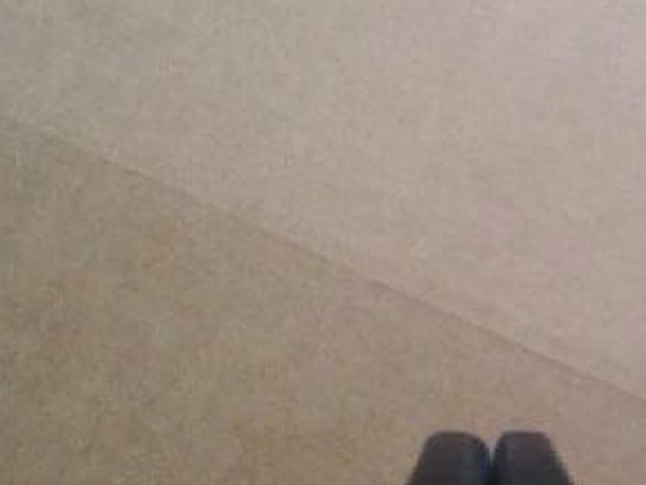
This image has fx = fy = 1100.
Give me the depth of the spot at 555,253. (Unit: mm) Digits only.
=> 298
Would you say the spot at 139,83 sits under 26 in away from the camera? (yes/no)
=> Yes.
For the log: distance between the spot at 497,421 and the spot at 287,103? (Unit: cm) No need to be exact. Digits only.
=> 11
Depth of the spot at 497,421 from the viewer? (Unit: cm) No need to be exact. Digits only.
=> 27
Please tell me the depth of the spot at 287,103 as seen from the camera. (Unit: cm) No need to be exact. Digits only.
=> 33
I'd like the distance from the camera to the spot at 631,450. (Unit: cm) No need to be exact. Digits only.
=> 26
